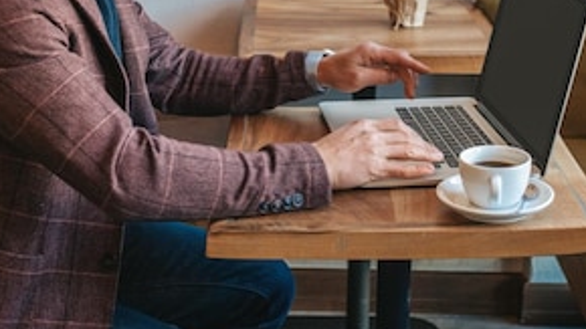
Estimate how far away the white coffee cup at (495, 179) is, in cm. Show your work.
Endpoints: (459, 173), (531, 173)
Actual span ≈ 8.9 cm
Apparent span = 531 - 459 = 72 px
Focal length ≈ 1150 px
Depth = focal length × actual span / apparent span = 1150 × 8.9 / 72 = 142.2 cm
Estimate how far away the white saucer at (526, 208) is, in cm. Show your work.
Endpoints: (436, 196), (554, 199)
Actual span ≈ 14.9 cm
Apparent span = √((554 - 436)² + (199 - 196)²) = 118 px
Depth = focal length × actual span / apparent span = 1150 × 14.9 / 118 = 145.2 cm
